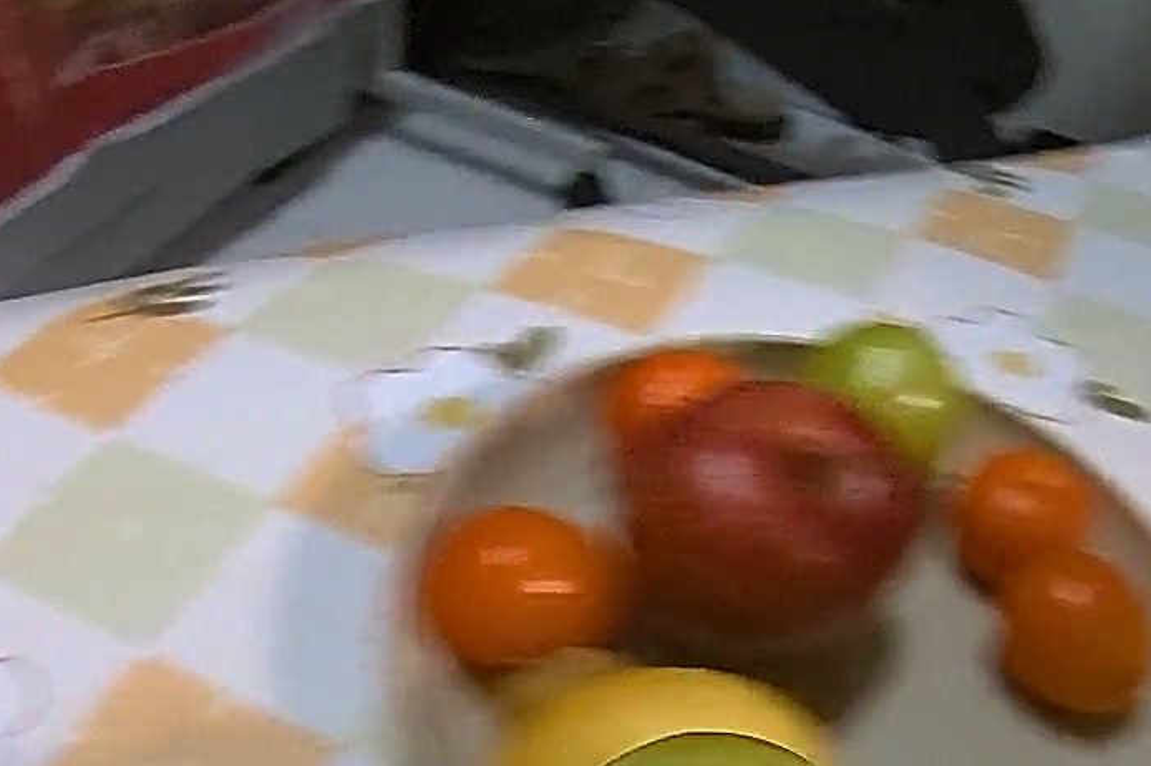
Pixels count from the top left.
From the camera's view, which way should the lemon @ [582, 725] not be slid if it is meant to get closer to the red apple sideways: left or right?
left
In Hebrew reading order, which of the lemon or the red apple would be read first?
the red apple
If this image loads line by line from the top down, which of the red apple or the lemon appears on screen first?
the red apple
